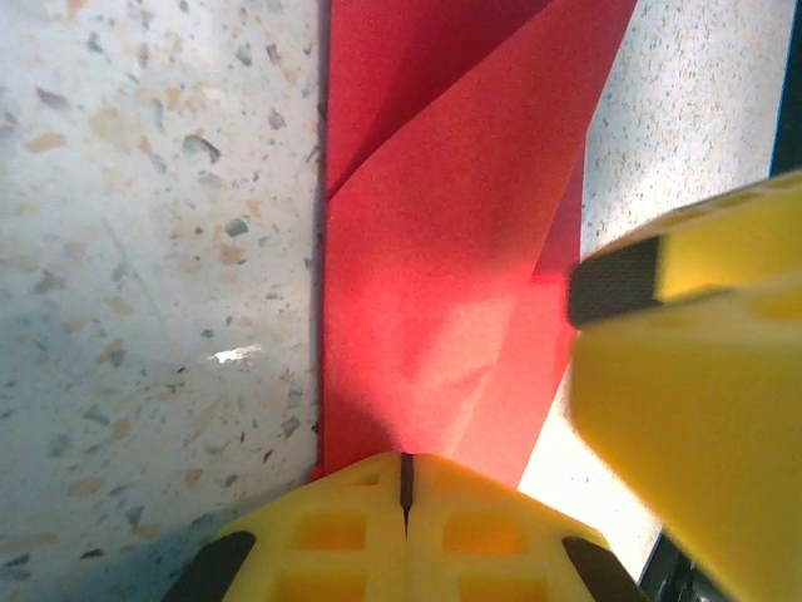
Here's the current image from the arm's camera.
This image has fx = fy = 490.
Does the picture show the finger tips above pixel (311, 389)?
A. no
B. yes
A.
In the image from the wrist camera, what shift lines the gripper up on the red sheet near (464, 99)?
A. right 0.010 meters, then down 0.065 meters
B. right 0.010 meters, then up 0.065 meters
B.
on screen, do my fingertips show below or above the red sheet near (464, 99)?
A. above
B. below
B.
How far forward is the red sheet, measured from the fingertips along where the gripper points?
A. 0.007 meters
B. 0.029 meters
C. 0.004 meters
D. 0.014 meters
B.
